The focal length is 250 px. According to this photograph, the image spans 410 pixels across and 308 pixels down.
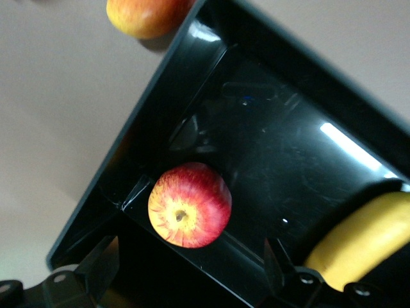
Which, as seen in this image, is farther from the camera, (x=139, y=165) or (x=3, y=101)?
(x=3, y=101)

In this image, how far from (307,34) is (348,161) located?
0.118 metres

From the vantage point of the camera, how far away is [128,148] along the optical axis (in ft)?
0.600

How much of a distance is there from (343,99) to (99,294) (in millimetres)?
184

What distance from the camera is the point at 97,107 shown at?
0.267 metres

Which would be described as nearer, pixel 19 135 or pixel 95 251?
pixel 95 251

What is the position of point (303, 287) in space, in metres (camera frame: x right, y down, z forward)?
(0.039, 0.053, 0.099)

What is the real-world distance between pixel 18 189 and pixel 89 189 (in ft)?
0.723

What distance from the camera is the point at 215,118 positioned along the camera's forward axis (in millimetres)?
243

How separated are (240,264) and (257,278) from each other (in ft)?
0.084

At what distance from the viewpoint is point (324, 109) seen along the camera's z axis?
0.721ft

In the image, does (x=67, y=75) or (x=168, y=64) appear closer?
(x=168, y=64)

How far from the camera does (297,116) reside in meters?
0.228

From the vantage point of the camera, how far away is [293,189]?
246 millimetres

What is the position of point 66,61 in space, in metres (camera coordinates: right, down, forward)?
(-0.148, -0.101, 0.259)

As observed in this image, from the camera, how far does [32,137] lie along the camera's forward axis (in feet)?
0.961

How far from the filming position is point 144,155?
0.230 m
